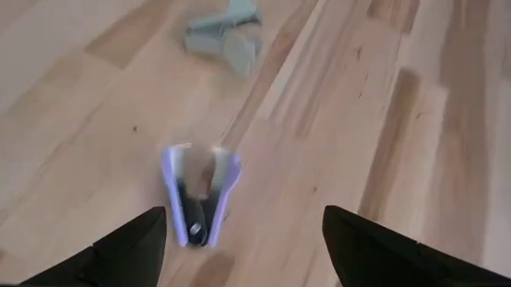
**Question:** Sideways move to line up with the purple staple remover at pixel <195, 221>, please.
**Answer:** Left by 2.5 cm

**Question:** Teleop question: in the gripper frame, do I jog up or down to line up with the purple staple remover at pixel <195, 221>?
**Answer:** Down

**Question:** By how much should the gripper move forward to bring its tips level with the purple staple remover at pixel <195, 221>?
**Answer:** Around 4.3 cm

